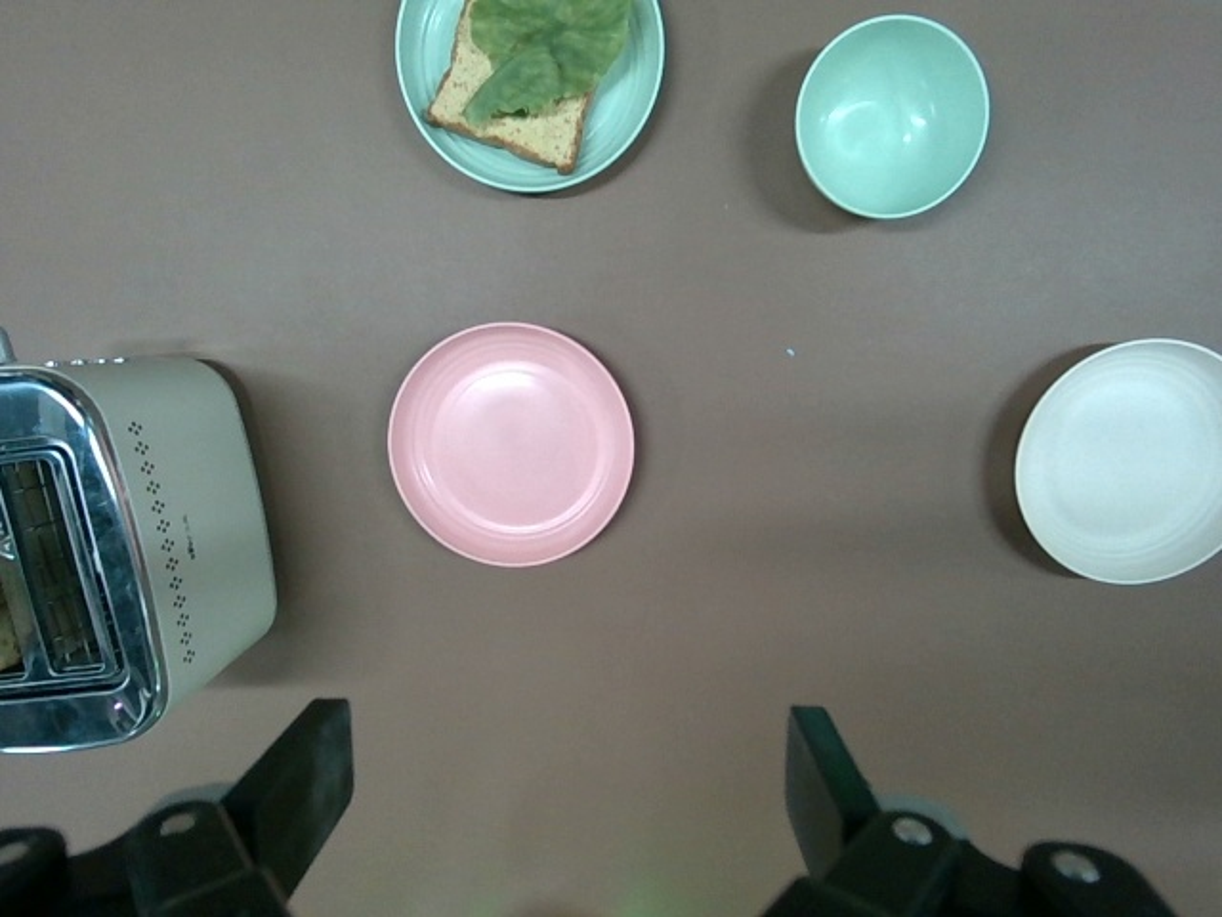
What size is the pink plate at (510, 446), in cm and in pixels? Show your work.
Real size ≈ 20.1 cm
Opposite edges: (388, 445), (634, 445)
Apparent size = 634 - 388 = 246 px
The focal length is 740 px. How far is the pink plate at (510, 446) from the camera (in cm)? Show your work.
Depth = focal length * real size / apparent size = 740 * 20.1 / 246 = 60.5 cm
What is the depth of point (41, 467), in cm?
45.4
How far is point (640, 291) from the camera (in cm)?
59.2
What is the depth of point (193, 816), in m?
0.109
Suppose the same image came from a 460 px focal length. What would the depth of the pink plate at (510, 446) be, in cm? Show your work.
Depth = focal length * real size / apparent size = 460 * 20.1 / 246 = 37.6 cm
